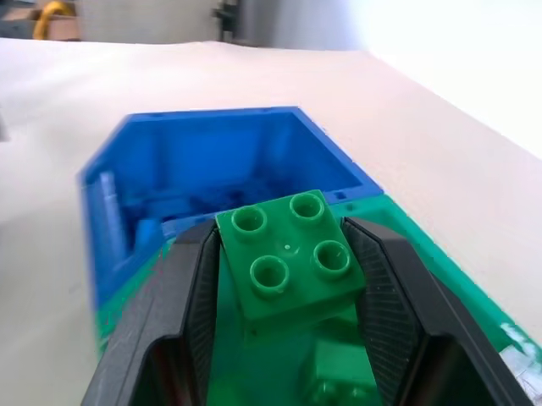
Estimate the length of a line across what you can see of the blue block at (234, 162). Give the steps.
True size ~ 18.0 cm
Endpoints: (86, 222), (320, 128)
Size in the image = sqrt((320 - 86)**2 + (222 - 128)**2) = 252 px
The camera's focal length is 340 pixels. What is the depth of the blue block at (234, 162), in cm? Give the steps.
Depth = focal length * true size / size in the image = 340 * 18.0 / 252 = 24.3 cm
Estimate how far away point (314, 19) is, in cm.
93.7
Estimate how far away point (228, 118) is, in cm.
25.5
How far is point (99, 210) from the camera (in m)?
0.207
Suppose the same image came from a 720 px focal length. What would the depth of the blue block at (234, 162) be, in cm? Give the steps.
Depth = focal length * true size / size in the image = 720 * 18.0 / 252 = 51.4 cm
